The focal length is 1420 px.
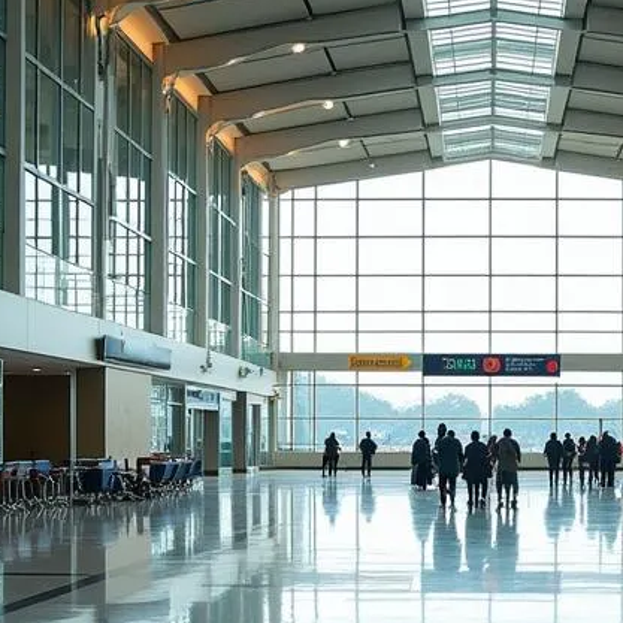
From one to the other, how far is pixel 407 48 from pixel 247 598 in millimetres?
30456

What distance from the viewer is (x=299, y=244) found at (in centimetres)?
5572

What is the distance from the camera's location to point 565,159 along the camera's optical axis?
52.7 metres

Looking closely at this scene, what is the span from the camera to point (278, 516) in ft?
79.2

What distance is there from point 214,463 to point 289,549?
30.1 m

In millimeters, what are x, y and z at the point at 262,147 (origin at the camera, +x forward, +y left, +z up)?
(47853, 1573, 5420)

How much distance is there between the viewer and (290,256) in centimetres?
5581

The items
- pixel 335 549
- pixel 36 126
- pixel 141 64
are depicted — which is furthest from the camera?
pixel 141 64

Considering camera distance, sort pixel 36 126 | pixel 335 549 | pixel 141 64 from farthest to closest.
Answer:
pixel 141 64
pixel 36 126
pixel 335 549

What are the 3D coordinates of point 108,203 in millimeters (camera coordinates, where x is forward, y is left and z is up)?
(32985, 4523, 2402)

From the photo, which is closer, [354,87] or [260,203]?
[354,87]

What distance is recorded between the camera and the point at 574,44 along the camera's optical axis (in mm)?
38604

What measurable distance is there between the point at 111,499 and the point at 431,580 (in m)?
18.1

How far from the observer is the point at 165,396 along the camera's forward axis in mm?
40360

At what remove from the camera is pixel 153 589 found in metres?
12.5

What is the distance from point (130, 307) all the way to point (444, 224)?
22.2 metres

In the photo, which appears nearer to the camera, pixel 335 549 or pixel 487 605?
pixel 487 605

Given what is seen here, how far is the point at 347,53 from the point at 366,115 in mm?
7135

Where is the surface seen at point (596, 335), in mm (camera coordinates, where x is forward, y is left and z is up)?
(54716, -11156, -912)

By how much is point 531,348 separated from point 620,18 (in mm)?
21579

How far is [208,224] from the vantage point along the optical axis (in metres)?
43.7

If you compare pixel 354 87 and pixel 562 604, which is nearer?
pixel 562 604

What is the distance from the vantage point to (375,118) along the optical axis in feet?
154
